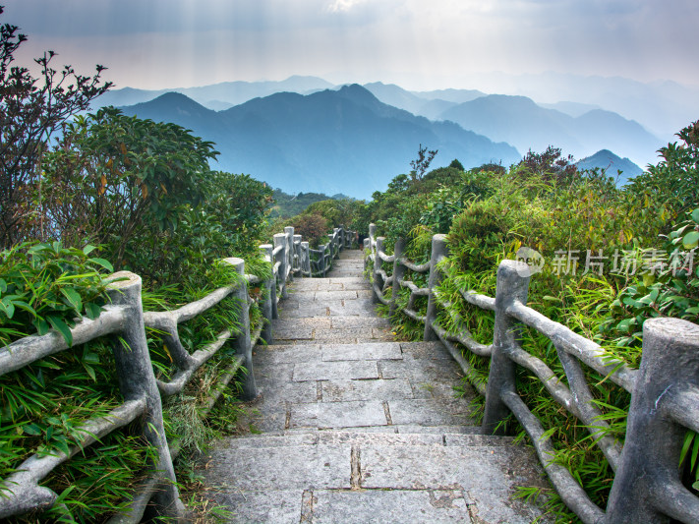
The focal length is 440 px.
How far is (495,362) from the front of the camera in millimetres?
2568

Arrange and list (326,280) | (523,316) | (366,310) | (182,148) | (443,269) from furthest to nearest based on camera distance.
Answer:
(326,280) → (366,310) → (443,269) → (182,148) → (523,316)

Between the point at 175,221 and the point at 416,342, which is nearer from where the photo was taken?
the point at 175,221

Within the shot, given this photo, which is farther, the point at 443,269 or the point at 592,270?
the point at 443,269

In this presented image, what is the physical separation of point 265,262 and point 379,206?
35.3ft

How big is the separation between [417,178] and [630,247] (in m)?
16.1

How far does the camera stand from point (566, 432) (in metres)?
2.06

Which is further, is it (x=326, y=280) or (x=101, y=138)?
(x=326, y=280)

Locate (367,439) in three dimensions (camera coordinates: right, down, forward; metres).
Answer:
(0.10, 1.01, 2.51)

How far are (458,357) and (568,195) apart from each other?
1.49m

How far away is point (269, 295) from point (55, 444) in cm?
381

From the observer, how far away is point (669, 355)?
1299 millimetres

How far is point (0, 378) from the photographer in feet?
4.16

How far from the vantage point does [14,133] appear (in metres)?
2.74

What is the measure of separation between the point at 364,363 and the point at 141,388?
239 centimetres

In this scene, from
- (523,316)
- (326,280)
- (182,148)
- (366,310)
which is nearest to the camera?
(523,316)

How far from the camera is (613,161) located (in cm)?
393

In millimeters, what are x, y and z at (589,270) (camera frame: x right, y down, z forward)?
(1426, 53, 2664)

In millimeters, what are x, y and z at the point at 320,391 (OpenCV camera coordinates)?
(-226, 1020, 3472)

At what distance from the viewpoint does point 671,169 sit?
3963 millimetres

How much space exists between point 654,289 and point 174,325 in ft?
6.54

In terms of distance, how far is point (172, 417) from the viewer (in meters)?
2.13

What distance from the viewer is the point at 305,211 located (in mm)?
19556
